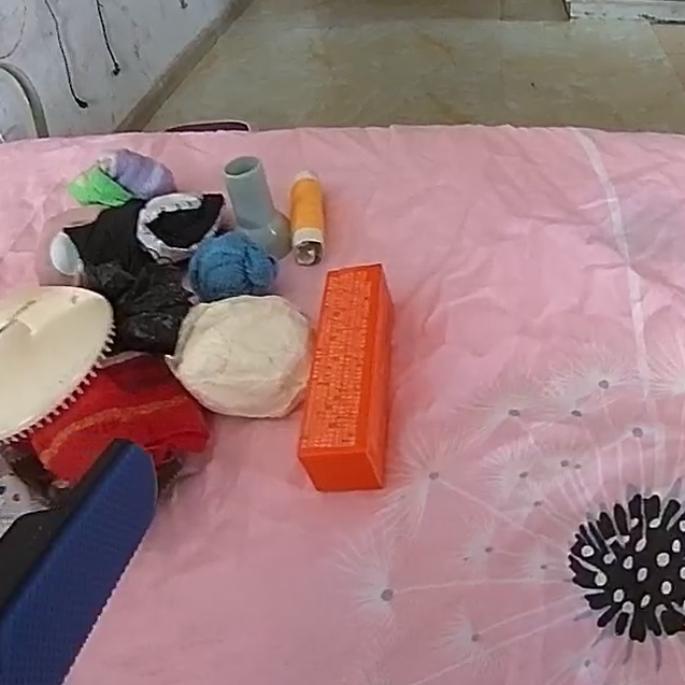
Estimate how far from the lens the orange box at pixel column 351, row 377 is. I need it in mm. Approximately 224 mm
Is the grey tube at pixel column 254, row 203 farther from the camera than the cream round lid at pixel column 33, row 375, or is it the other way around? The grey tube
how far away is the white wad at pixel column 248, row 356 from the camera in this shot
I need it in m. Approximately 0.230 m
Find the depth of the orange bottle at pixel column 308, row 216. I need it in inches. Approximately 12.4 in
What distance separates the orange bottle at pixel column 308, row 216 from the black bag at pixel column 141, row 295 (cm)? Approximately 9.1 cm
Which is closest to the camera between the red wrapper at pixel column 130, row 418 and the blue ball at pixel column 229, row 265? The red wrapper
